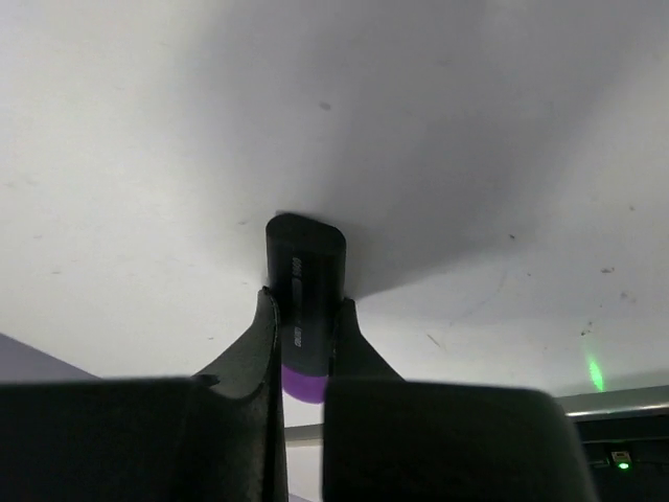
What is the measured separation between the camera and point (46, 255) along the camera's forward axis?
0.156 metres

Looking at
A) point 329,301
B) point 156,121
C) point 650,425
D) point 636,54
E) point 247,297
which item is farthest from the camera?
point 650,425

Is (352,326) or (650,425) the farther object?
(650,425)

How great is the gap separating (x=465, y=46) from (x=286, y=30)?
0.116 ft

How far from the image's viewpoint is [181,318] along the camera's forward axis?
7.13 inches

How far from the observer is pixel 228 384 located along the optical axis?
0.072 meters

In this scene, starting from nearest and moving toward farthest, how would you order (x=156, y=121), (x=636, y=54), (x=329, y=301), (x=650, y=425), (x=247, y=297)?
1. (x=636, y=54)
2. (x=156, y=121)
3. (x=329, y=301)
4. (x=247, y=297)
5. (x=650, y=425)

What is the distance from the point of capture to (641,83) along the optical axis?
3.14 inches

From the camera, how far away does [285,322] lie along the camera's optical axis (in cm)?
13.7

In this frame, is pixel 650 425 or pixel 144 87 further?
pixel 650 425

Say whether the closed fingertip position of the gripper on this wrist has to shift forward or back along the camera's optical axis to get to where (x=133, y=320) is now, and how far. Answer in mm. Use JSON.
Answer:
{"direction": "forward", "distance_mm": 40}

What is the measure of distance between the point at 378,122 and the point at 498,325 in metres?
0.097

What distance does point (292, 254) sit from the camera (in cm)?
11.9

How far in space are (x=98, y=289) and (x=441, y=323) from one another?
14.1 centimetres

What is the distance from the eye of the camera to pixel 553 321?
146mm

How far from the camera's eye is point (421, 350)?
0.576 ft

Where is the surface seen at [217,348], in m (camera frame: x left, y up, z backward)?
(0.057, -0.047, -0.201)

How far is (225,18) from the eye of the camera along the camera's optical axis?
8.1 centimetres

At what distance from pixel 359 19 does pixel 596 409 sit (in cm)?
19.9

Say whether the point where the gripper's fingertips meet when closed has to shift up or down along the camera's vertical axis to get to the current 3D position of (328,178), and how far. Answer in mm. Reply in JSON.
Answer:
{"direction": "up", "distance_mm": 38}

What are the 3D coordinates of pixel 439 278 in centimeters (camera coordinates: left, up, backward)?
(-3.5, -0.8, -13.6)

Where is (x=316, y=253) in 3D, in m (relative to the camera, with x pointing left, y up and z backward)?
(0.005, 0.000, -0.116)

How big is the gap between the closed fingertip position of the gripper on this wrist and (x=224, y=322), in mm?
52

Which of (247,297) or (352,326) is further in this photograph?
(247,297)

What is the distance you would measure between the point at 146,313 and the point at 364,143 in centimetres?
13.4

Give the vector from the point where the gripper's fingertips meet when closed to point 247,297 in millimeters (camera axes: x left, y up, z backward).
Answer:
(28, 0, -11)

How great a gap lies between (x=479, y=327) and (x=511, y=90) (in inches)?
3.80
